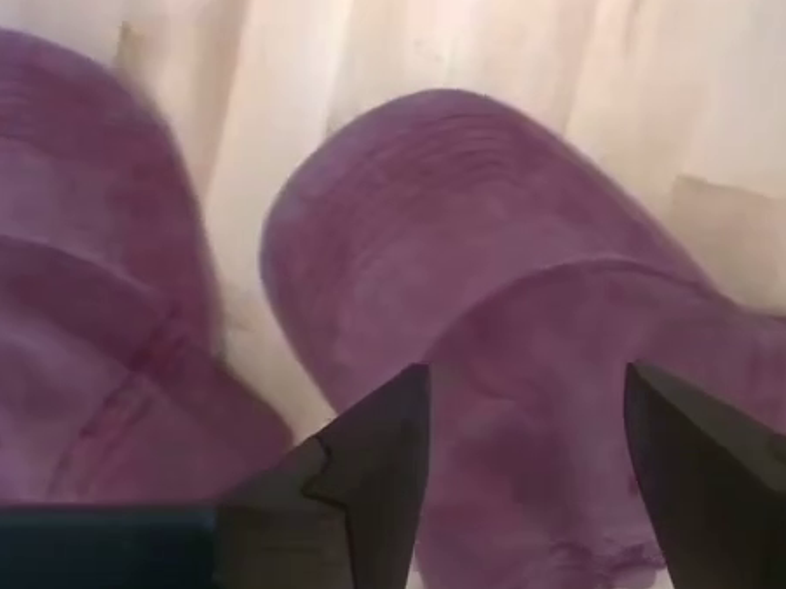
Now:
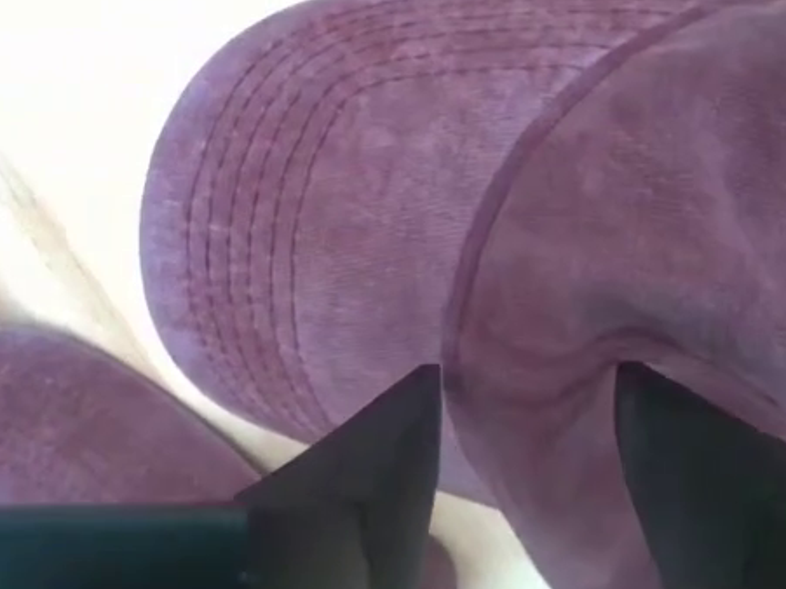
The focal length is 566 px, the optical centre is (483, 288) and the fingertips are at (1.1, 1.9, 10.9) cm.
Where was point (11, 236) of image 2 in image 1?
[186, 46]
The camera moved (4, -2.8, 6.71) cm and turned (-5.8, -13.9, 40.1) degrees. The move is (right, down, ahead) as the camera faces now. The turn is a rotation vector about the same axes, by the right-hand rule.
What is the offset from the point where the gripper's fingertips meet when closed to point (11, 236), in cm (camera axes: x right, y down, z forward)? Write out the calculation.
In image 1: (186, 46)
Lens distortion: small
Without the rotation = (186, 46) rotated by (5.8, 13.9, -40.1) degrees = (236, 200)
Disparity in x = 236 - 11 = 225 px
Pixels from centre = 236 - 483 = -247 px
Depth = (focal length · move right - pixels from centre · move ahead) / disparity = (566 · 4 - (-247) · 6.71) / 225 = (2264 - (-1657.37)) / 225 = 3921.37 / 225 = 17.4 cm
Right of the camera ≈ -14.7 cm
Down from the camera ≈ -1.6 cm
From the fingertips = (right, down, depth) - fingertips = (-14.7, -1.6, 17.4) - (1.1, 1.9, 10.9) = (-15.8, -3.5, 6.5) cm
If I closed now, would that point be between the fingertips? no
